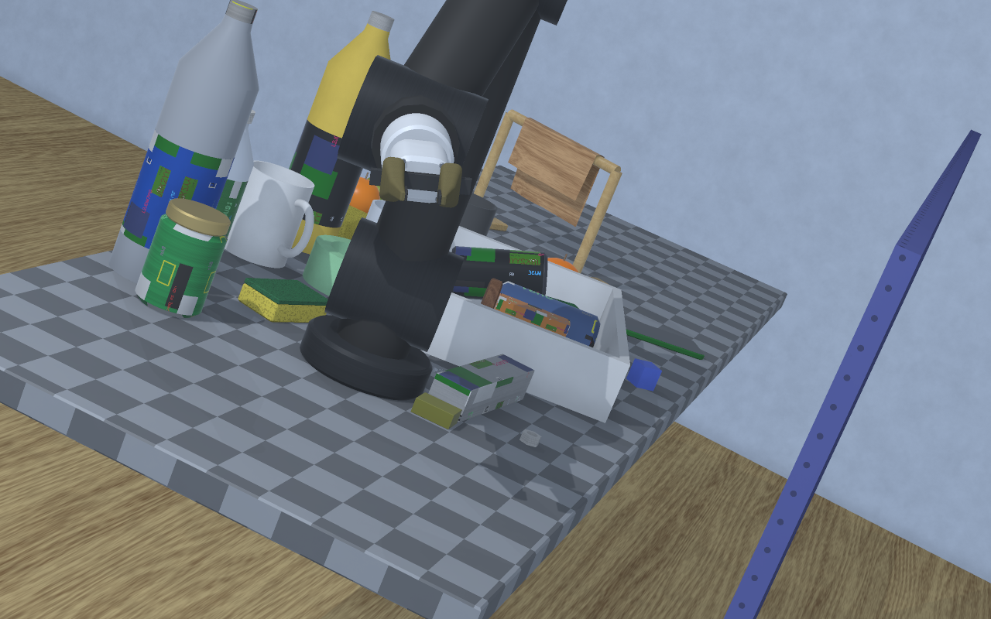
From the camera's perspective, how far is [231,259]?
212.6 centimetres

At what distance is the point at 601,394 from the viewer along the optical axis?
2.07 m

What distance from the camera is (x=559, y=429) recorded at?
1990 millimetres

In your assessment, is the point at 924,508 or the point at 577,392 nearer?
the point at 577,392

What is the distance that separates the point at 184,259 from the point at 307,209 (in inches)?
12.79

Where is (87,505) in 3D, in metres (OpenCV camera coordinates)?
(-0.676, 0.326, 2.993)

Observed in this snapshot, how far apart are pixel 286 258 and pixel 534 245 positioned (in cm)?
76.0

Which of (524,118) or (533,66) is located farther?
(533,66)

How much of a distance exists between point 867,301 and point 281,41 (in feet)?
6.11

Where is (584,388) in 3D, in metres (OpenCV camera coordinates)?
(0.103, 0.090, 2.071)

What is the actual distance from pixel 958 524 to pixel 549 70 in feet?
5.32

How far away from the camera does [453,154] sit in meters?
1.63

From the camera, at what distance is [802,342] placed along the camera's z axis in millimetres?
4720

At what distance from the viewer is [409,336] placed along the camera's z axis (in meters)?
1.86

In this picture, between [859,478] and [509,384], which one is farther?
[859,478]

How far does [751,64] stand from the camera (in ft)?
15.47

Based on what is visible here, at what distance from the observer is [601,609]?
11.225 feet
